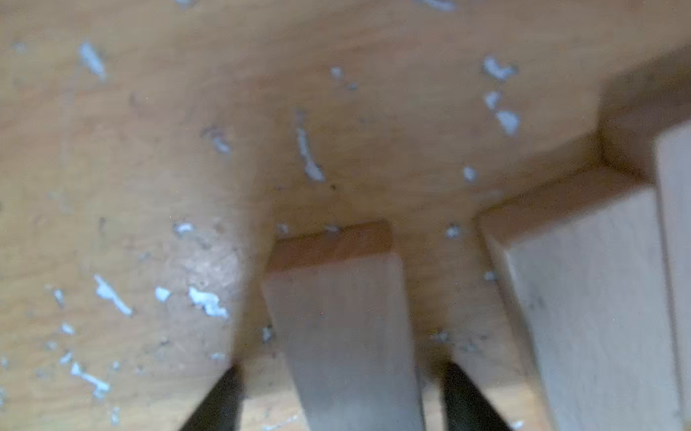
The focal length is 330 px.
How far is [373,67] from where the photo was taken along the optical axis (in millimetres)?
64

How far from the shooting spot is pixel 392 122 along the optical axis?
2.67 inches

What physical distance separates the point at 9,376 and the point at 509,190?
138 millimetres

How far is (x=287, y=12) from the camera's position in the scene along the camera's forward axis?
0.194 feet

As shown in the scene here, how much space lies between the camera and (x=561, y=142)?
7.1cm

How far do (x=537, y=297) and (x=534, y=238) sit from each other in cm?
1.3

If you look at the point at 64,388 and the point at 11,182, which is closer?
the point at 11,182

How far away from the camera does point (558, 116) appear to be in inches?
2.70

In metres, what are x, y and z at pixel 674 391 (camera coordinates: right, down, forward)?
(0.075, 0.038, 0.082)

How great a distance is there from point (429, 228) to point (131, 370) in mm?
87

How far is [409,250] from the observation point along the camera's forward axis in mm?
79

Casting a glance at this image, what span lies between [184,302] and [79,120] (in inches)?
1.76

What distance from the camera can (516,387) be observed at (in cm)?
9.7

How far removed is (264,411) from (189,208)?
0.06 metres

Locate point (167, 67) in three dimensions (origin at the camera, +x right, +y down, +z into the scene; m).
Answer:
(-0.035, -0.027, 0.062)

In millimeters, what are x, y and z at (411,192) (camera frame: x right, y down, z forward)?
(14, -5, 74)

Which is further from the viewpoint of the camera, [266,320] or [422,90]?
[266,320]

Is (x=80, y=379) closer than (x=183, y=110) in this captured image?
No

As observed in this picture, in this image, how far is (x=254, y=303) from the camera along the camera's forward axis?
0.274 feet

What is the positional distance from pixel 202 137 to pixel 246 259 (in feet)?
0.09

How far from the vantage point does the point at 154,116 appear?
0.07 metres
